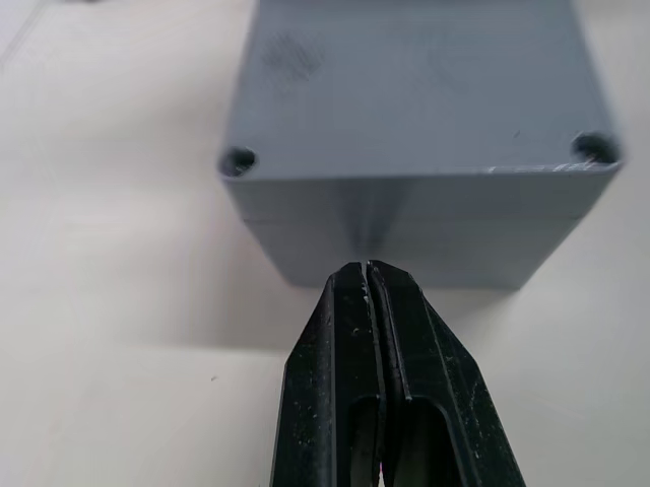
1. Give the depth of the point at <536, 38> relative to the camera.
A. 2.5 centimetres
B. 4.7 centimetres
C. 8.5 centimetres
C
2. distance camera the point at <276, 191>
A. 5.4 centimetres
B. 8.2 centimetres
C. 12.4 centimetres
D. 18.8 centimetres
B
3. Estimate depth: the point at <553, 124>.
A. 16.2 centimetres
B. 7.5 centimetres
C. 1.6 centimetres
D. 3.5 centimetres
B
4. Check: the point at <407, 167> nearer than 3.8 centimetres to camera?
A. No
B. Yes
A
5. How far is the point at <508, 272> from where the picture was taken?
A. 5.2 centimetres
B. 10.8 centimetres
B
